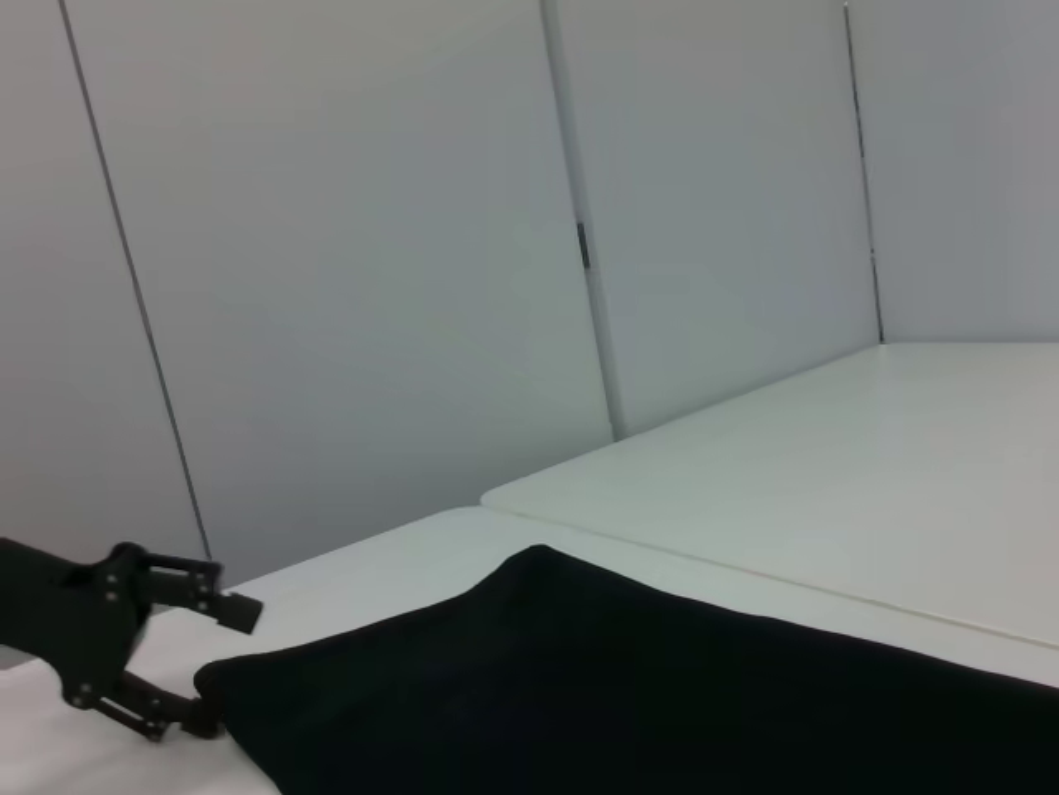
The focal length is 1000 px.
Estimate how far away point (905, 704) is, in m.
0.43
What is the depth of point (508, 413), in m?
0.96
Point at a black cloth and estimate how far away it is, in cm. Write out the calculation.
Location: (565, 678)
Opposite edges: (199, 671), (967, 668)
Apparent size = sqrt((967 - 199)**2 + (671 - 668)**2) = 768 px
True size ~ 40.1 cm
Distance = focal length * true size / apparent size = 1000 * 40.1 / 768 = 52.2 cm
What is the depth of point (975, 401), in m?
0.90
